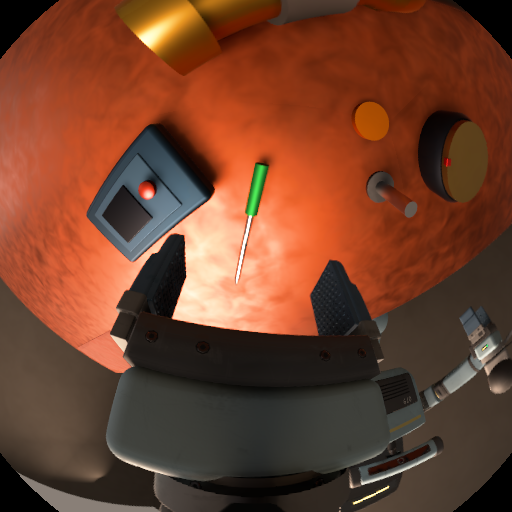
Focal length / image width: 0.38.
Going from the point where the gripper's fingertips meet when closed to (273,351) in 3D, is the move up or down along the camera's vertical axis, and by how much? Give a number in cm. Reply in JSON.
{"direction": "down", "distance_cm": 2.3}

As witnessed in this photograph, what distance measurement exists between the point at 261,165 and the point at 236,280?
9.07 inches

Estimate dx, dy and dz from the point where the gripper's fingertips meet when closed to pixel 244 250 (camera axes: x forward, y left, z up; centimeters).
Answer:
(20.8, 1.9, 1.8)

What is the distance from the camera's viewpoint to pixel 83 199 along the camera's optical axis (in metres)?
0.276

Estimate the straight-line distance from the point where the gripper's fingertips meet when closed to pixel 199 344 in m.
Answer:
0.079

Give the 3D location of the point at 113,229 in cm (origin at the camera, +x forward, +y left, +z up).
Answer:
(26.8, 24.3, 4.5)

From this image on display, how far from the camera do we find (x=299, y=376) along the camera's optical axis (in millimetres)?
54

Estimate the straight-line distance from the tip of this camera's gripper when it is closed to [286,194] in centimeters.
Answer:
19.3

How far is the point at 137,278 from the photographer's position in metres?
0.079

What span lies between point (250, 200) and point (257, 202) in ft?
0.035

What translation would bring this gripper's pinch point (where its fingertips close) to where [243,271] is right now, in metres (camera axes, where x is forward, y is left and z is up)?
(0.255, 0.024, -0.022)

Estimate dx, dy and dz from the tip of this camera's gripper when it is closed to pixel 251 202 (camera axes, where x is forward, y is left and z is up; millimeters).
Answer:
(145, 6, 87)

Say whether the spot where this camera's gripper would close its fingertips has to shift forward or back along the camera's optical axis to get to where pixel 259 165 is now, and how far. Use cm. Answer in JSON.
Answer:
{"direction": "forward", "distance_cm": 10.9}

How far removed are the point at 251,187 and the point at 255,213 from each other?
0.136 feet

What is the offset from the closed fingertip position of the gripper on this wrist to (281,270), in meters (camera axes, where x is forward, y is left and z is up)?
(0.253, -0.051, -0.020)

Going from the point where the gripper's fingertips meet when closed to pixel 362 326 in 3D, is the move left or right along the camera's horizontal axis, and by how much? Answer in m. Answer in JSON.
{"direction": "right", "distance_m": 0.054}

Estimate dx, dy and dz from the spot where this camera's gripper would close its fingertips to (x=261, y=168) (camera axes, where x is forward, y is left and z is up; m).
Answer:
(0.111, -0.008, 0.126)

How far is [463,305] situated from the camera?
114.5cm

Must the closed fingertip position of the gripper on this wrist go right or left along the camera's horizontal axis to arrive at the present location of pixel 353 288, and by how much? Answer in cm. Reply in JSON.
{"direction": "right", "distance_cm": 5.9}

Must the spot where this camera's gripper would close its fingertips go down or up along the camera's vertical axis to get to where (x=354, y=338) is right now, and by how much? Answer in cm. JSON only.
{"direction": "down", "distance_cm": 2.6}
